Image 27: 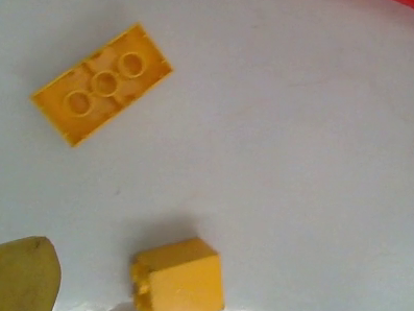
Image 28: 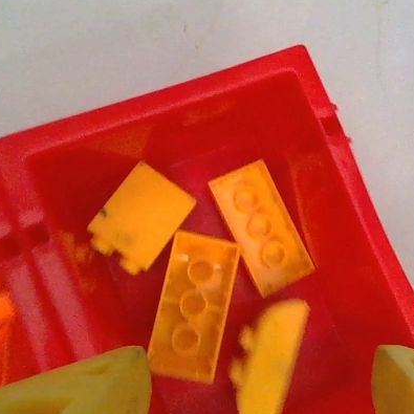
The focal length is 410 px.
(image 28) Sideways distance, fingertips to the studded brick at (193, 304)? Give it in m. About 0.030 m left.
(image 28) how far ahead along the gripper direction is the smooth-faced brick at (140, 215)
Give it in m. 0.095 m in the pointing direction.
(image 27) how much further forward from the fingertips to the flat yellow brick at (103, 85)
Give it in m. That'd be 0.117 m.
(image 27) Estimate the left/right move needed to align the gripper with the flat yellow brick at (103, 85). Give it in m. Maybe 0.077 m left.
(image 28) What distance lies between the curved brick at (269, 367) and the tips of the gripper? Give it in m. roughly 0.096 m
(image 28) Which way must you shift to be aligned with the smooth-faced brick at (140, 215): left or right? It's left for the smooth-faced brick at (140, 215).
